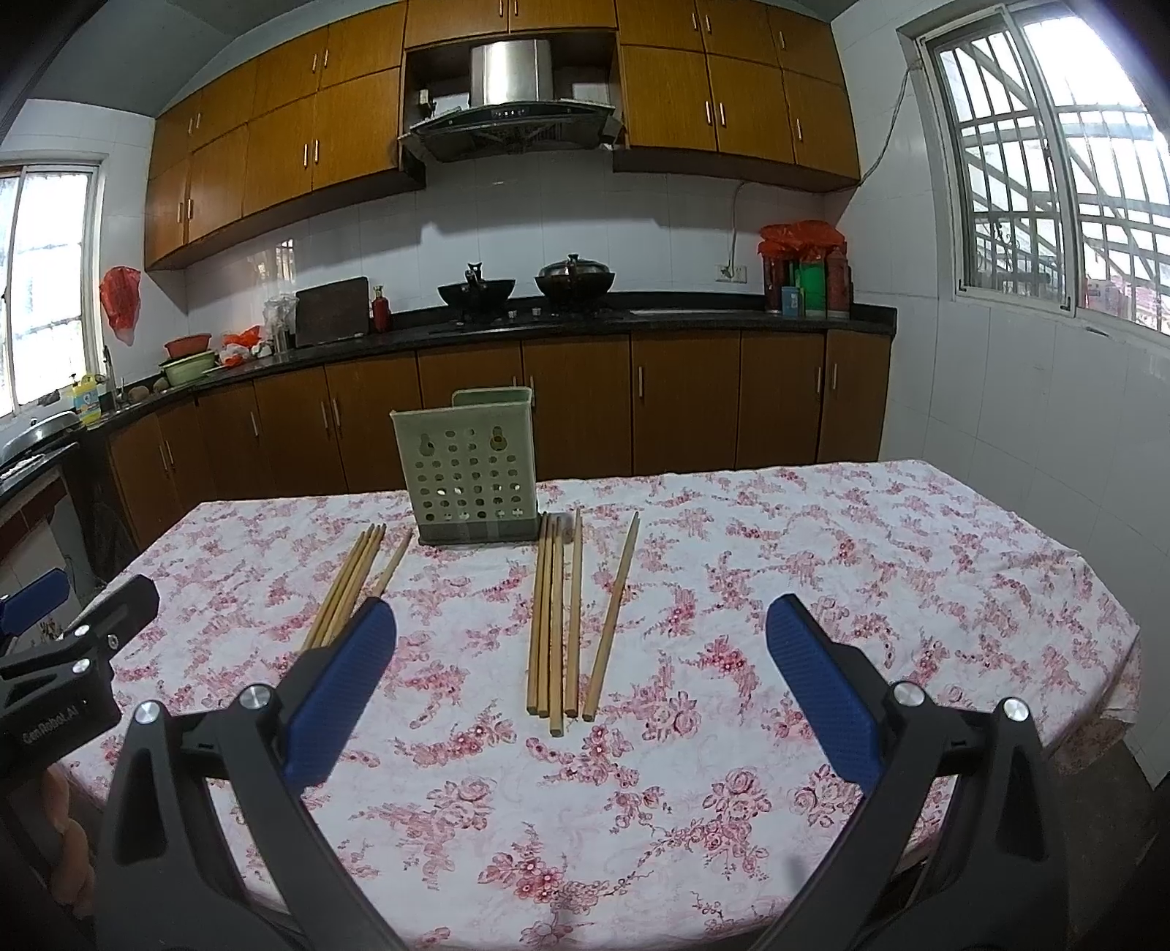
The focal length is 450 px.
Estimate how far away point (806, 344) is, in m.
1.570
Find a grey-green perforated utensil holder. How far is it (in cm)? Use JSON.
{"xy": [469, 460], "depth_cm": 42.0}
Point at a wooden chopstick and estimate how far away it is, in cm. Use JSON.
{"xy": [631, 536], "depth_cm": 45.4}
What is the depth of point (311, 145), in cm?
127.1
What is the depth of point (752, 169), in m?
1.613
